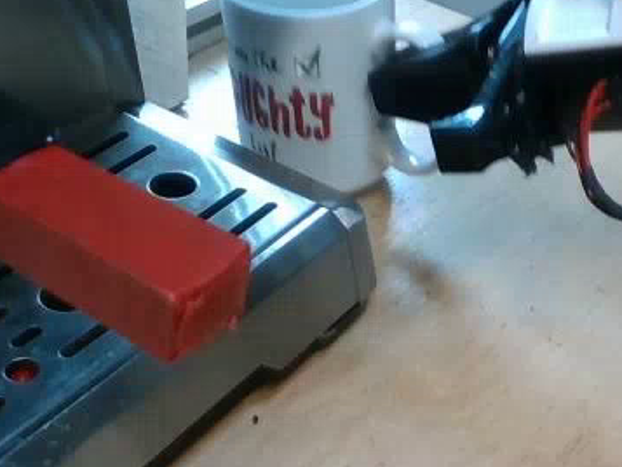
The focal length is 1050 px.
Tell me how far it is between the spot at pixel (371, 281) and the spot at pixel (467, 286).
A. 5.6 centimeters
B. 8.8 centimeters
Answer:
A
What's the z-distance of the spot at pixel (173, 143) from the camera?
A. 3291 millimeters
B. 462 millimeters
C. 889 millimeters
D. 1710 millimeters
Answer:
B
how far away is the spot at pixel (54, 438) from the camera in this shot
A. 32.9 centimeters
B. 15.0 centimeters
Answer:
A
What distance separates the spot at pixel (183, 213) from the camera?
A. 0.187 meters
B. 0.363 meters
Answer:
A
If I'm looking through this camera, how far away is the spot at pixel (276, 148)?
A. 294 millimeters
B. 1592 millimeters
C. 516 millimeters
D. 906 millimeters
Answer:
C
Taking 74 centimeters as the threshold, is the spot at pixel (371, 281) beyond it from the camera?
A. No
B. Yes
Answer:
A
